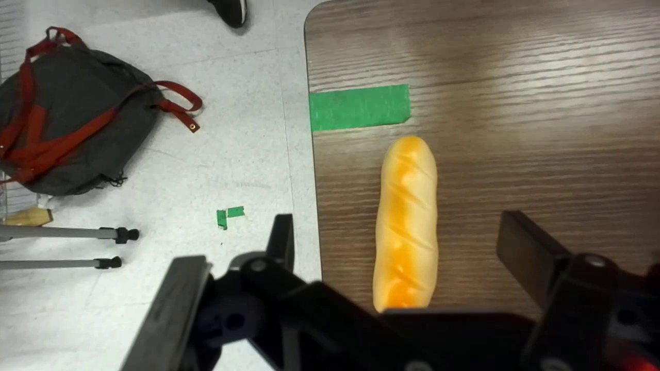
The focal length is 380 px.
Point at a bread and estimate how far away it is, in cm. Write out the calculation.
Location: (406, 219)
Edges: (376, 223), (436, 226)
Size in pixels = √((436 - 376)² + (226 - 223)²) = 60 px
Actual size ≈ 3.1 cm
Distance = focal length × actual size / size in pixels = 380 × 3.1 / 60 = 19.6 cm
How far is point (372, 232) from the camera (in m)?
0.230
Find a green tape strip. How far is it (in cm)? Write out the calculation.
Location: (374, 106)
Edges: (310, 113), (410, 103)
Size in pixels = √((410 - 310)² + (113 - 103)²) = 100 px
Actual size ≈ 6.2 cm
Distance = focal length × actual size / size in pixels = 380 × 6.2 / 100 = 23.6 cm
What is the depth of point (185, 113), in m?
0.975
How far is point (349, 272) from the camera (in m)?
0.230
